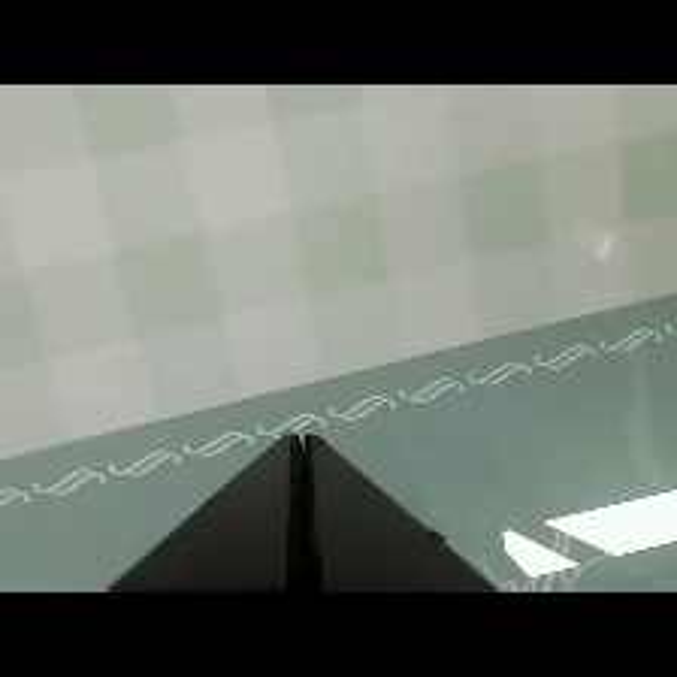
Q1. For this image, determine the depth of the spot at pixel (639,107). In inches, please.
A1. 13.3 in

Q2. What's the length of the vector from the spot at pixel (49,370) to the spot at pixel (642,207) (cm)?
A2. 28.7 cm

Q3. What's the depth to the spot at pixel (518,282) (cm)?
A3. 34.7 cm

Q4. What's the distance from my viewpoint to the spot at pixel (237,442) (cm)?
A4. 34.3 cm

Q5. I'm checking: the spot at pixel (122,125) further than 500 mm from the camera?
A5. no

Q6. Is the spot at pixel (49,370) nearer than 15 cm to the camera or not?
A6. no

